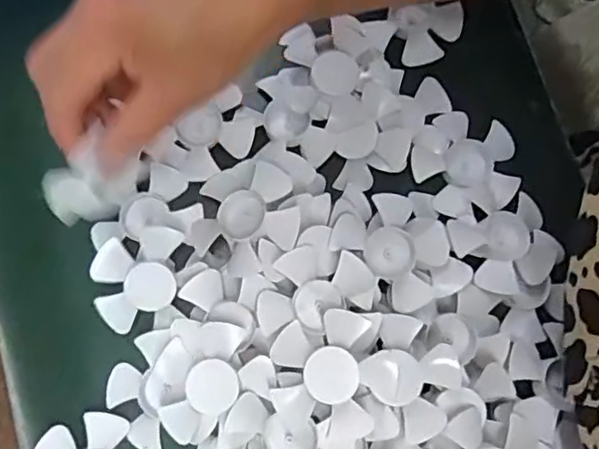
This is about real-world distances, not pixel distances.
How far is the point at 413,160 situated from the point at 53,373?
27.1cm

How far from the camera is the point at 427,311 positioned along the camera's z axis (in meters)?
0.384

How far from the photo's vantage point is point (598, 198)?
308mm

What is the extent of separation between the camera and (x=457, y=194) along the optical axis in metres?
0.404

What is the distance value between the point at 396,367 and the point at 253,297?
0.311 feet

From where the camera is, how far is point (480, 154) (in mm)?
411

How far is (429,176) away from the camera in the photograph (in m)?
0.402

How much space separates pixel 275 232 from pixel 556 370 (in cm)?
19.5

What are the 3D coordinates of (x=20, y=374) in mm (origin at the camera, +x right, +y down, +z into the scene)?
(-174, 93, 378)

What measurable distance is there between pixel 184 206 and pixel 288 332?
111 mm

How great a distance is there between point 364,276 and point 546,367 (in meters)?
0.129

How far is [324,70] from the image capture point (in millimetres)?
398

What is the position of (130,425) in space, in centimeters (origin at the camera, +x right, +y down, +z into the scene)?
(-10.4, 12.4, 37.5)

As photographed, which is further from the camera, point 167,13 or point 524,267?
point 524,267

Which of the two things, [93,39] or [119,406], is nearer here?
[93,39]

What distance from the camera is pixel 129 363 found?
0.388 meters

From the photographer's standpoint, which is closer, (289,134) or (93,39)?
(93,39)

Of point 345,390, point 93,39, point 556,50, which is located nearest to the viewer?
point 93,39

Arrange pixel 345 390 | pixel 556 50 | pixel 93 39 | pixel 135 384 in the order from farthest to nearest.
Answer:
pixel 556 50 → pixel 135 384 → pixel 345 390 → pixel 93 39

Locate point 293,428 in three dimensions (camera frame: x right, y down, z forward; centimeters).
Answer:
(-0.4, 11.8, 35.2)

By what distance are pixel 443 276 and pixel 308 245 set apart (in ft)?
0.288

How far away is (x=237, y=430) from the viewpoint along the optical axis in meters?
0.346

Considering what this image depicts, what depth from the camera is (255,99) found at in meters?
0.428
